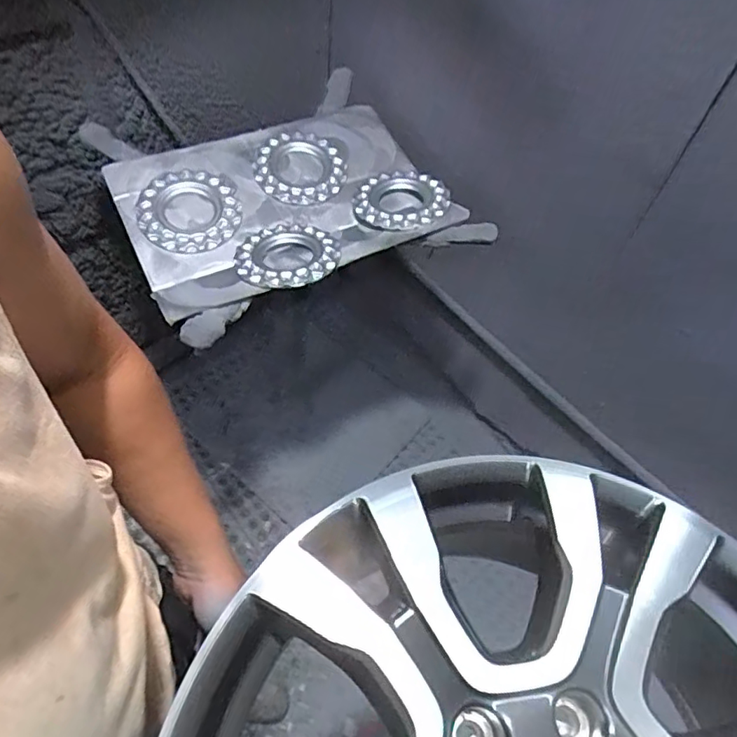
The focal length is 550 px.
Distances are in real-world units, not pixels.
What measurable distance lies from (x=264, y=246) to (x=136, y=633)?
2.174 feet

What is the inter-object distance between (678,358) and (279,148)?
88.6cm

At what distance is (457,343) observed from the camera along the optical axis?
4.760ft

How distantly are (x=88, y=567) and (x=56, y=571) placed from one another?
32 mm

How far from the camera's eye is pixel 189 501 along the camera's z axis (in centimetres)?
50.6

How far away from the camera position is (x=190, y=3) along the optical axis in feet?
3.465

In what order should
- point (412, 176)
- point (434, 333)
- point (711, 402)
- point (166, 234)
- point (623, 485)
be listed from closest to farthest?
1. point (623, 485)
2. point (166, 234)
3. point (412, 176)
4. point (711, 402)
5. point (434, 333)

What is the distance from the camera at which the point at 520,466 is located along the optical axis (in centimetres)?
44.7

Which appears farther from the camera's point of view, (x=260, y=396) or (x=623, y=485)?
(x=260, y=396)

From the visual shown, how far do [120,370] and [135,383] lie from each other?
20 millimetres

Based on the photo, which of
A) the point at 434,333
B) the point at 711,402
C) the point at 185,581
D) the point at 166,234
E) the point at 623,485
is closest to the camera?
the point at 623,485

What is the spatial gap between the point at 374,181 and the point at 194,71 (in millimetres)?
503

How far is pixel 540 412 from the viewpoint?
4.531ft

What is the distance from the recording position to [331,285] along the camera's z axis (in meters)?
1.602

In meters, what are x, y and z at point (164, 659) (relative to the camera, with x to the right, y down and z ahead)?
(-0.161, 0.230, 0.431)

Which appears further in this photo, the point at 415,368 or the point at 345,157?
the point at 415,368

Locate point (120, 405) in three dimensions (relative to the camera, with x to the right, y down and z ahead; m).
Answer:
(-0.201, 0.030, 0.444)

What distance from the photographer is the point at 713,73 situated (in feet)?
1.923

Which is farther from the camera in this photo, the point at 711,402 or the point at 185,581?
the point at 711,402

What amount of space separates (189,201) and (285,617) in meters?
0.763

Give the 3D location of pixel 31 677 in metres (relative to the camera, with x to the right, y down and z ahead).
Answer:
(-0.164, 0.150, 0.265)

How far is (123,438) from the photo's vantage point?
45.6 centimetres

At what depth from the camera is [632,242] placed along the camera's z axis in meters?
0.944
